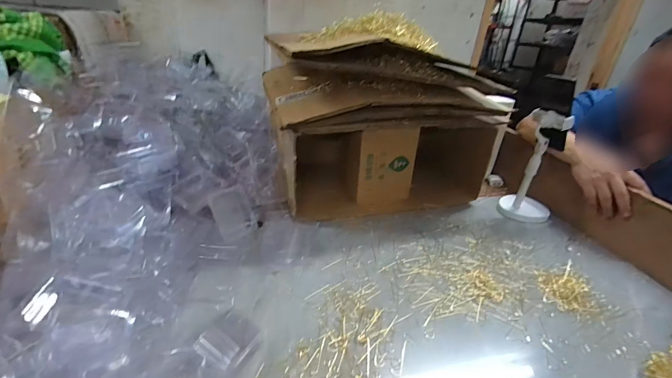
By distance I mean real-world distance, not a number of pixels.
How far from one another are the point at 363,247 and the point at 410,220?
6.94 inches

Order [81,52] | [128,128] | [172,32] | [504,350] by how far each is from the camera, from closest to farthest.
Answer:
[504,350] → [128,128] → [81,52] → [172,32]

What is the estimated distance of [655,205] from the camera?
690 mm

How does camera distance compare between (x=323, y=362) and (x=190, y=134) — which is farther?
(x=190, y=134)

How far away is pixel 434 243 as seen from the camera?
731 millimetres

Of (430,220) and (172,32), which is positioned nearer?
(430,220)

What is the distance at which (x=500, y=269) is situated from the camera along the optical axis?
670 millimetres

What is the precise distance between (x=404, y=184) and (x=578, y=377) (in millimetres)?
502

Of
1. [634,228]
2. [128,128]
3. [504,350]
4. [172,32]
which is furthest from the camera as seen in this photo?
[172,32]

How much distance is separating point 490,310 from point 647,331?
0.263 m

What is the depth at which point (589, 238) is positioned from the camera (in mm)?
834

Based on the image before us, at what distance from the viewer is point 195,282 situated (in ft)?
1.801

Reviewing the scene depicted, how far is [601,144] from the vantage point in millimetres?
1119

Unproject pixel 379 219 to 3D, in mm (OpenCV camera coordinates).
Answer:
(103, 73, 793)

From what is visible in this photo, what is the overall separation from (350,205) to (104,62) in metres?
0.597

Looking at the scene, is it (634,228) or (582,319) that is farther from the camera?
(634,228)

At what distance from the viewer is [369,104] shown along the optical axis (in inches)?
25.17

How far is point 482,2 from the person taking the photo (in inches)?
44.66

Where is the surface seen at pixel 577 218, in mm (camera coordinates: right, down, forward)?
(619, 76, 858)

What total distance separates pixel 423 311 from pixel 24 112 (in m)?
0.670

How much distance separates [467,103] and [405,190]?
0.836 feet

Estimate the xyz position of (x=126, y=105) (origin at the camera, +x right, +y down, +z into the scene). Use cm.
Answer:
(-35.8, -14.2, 57.1)

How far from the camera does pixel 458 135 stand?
3.019 ft
